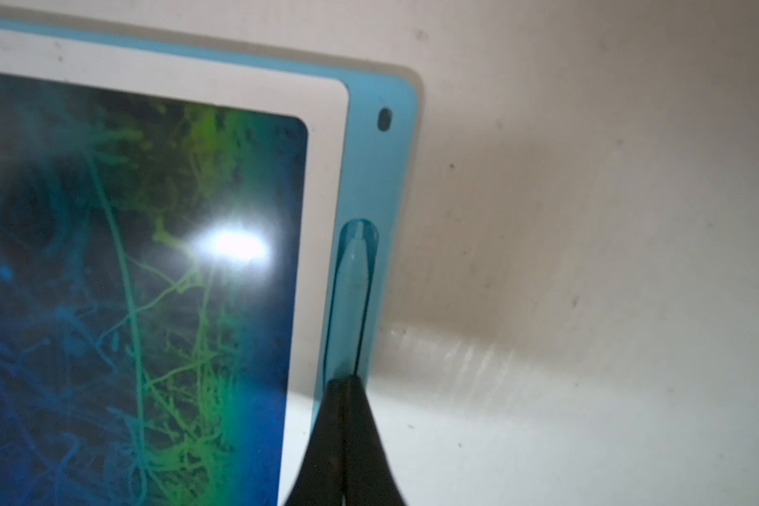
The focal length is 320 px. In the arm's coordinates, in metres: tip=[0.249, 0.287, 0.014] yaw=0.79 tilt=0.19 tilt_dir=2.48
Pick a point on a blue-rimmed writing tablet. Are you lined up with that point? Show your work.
Blue-rimmed writing tablet: at (388, 173)
Where the gripper would land: (336, 383)
Gap right in the image ≈ 0.013 m
Gap up in the image ≈ 0.064 m
Image right, in the arm's axes = (cos(yaw), sin(yaw)) = (cos(0.79), sin(0.79)) = (0.704, 0.710)
Image up, in the arm's axes = (-sin(yaw), cos(yaw)) = (-0.710, 0.704)
Move = gap right × image right + gap up × image up = 0.013 × (0.704, 0.710) + 0.064 × (-0.710, 0.704) = (-0.036, 0.054) m
Target = tip + move = (0.249, 0.287) + (-0.036, 0.054) = (0.213, 0.341) m
Distance to move = √((-0.036)² + 0.054²) = 0.065 m
Lined up (within 0.02 m)? 0.065 ≥ 0.02, so no
